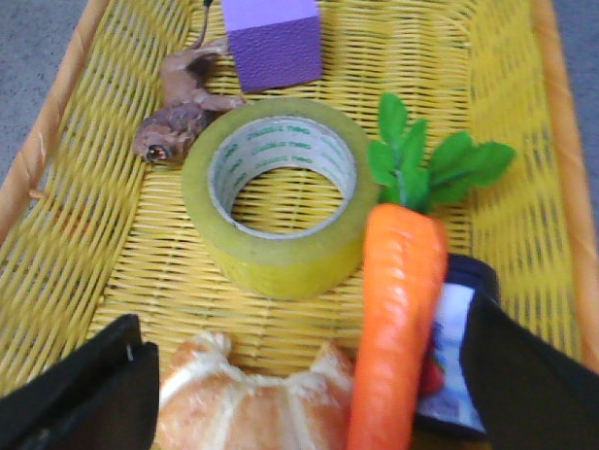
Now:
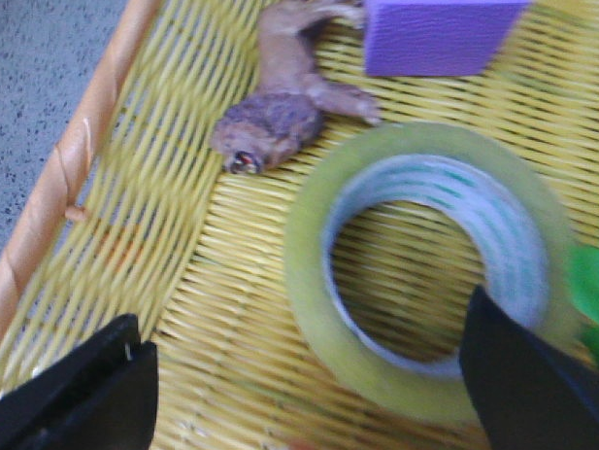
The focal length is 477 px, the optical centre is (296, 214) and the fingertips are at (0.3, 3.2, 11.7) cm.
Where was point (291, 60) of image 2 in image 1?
[181, 82]
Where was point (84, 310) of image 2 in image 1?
[48, 261]
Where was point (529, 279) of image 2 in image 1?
[351, 176]
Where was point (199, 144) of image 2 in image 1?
[126, 152]
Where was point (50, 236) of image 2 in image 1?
[19, 208]
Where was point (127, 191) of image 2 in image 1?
[74, 182]
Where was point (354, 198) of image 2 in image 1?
[232, 154]
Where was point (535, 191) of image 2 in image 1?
[343, 124]
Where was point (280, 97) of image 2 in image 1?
[176, 106]
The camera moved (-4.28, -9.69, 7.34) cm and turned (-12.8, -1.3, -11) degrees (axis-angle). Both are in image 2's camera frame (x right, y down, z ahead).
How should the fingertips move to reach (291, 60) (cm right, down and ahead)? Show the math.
In image 1: (181, 82)
Lens distortion: small
Corrected for the turn = (181, 82) rotated by (12.8, 1.3, 11) degrees = (222, -62)
Parallax in y = -62 − 60 = -122 px
Pixels from centre = -62 − 214 = -276 px
Depth = (focal length × move down − pixels from centre × move ahead) / parallax = (477 × (-9.69) − (-276) × 7.34) / (-122) = (-4622.13 − (-2025.84)) / (-122) = -2596.29 / (-122) = 21.3 cm
Right of the camera = (x − centre x) × depth / focal length = (291 − 296) × 21.3 / 477 = -0.2 cm
Down from the camera = (y − centre y) × depth / focal length = (60 − 214) × 21.3 / 477 = -6.9 cm
From the fingertips = (right, down, depth) − fingertips = (-0.2, -6.9, 21.3) − (0.3, 3.2, 11.7) = (-0.5, -10.1, 9.6) cm
Would the fingertips close on that exact spot? no
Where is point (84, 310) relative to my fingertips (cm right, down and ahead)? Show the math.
In image 1: (48, 261)
Lens distortion: small
Corrected for the turn = (48, 261) rotated by (12.8, 1.3, 11) degrees = (64, 107)
Parallax in y = 107 − 310 = -203 px
Pixels from centre = 107 − 214 = -107 px
Depth = (focal length × move down − pixels from centre × move ahead) / parallax = (477 × (-9.69) − (-107) × 7.34) / (-203) = (-4622.13 − (-785.38)) / (-203) = -3836.75 / (-203) = 18.9 cm
Right of the camera = (x − centre x) × depth / focal length = (84 − 296) × 18.9 / 477 = -8.4 cm
Down from the camera = (y − centre y) × depth / focal length = (310 − 214) × 18.9 / 477 = 3.8 cm
From the fingertips = (right, down, depth) − fingertips = (-8.4, 3.8, 18.9) − (0.3, 3.2, 11.7) = (-8.7, 0.6, 7.2) cm
Would the fingertips close on that exact spot? no
